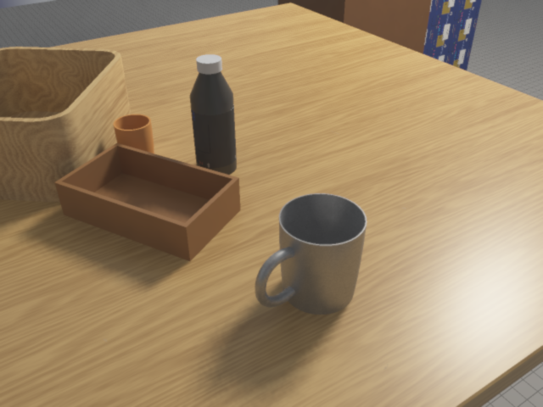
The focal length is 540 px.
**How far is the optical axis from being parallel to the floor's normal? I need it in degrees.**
55

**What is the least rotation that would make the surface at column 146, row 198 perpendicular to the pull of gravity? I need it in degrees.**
0

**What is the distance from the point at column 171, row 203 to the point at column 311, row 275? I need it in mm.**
240

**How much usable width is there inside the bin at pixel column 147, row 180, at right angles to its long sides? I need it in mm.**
94

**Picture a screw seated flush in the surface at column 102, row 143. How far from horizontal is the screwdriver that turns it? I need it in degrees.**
0

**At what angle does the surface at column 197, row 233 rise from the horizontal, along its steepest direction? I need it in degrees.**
90

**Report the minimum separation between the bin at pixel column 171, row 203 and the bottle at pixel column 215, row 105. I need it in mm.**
44

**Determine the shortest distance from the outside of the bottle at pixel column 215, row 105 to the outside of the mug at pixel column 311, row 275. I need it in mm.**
196

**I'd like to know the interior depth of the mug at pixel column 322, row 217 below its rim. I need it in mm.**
82

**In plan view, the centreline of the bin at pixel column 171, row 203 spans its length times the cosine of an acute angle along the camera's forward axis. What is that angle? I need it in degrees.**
62

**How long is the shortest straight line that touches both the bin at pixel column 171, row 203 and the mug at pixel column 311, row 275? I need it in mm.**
98

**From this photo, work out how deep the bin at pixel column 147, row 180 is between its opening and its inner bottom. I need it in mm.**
41

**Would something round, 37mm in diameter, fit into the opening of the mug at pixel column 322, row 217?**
yes

